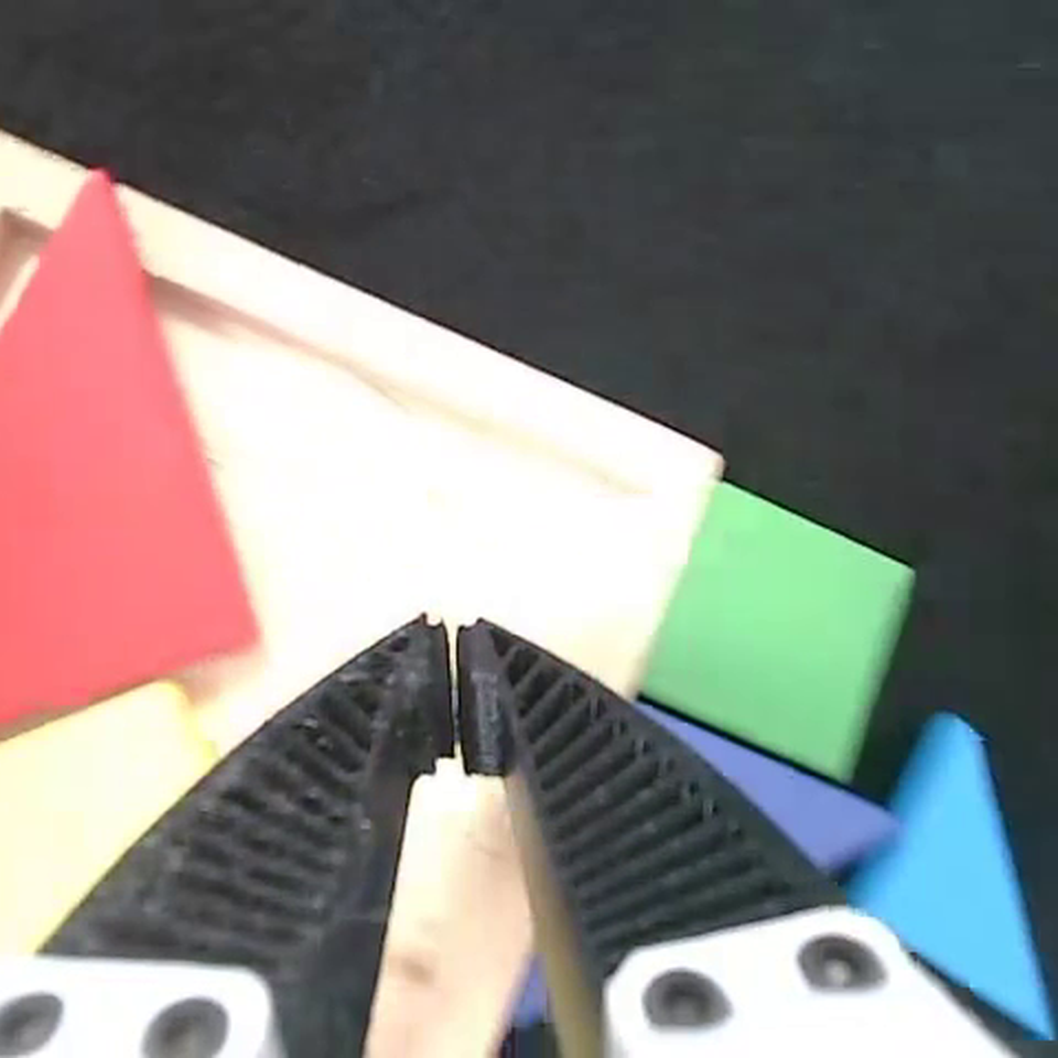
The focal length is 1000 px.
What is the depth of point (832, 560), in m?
0.16
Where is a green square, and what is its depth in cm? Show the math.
Pixel: (783, 616)
Edge pixels: (741, 738), (824, 527)
Apparent size = sqrt((824 - 741)**2 + (738 - 527)**2) = 227 px
Real size ~ 3.5 cm
Distance from the camera = focal length * real size / apparent size = 1000 * 3.5 / 227 = 15.4 cm
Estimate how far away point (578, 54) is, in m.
0.17
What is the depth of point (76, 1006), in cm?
7.1
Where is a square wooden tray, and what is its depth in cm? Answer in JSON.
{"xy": [406, 472], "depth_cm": 15.3}
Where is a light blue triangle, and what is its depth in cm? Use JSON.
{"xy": [940, 882], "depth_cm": 15.3}
